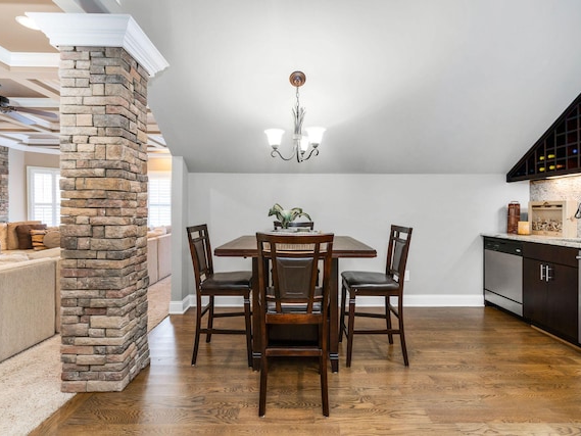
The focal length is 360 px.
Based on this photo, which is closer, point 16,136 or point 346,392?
point 346,392

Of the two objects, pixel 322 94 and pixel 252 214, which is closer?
pixel 322 94

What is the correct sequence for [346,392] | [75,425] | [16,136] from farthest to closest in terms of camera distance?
1. [16,136]
2. [346,392]
3. [75,425]

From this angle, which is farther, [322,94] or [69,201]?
[322,94]

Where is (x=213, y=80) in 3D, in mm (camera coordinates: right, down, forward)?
(-672, -1210, 3188)

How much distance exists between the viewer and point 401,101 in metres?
3.41

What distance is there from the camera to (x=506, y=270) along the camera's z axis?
3897 millimetres

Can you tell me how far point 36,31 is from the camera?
312 cm

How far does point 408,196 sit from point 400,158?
0.52 m

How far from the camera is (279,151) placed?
13.0ft

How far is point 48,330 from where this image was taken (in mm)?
3212

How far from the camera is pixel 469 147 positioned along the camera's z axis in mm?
3906

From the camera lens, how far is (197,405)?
213 centimetres

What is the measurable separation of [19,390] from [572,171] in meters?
4.76

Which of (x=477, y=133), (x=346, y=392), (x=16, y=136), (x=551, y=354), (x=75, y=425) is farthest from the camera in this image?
(x=16, y=136)

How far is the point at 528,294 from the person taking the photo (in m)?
3.57

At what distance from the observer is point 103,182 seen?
224 cm

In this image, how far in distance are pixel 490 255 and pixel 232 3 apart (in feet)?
12.2

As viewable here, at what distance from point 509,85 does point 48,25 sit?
141 inches

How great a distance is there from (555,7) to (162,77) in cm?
316

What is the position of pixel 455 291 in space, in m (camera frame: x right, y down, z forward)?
(1.99, 0.88, 4.38)

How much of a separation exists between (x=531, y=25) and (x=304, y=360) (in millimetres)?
3144

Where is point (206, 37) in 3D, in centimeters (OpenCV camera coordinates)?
(-66, -143, 288)
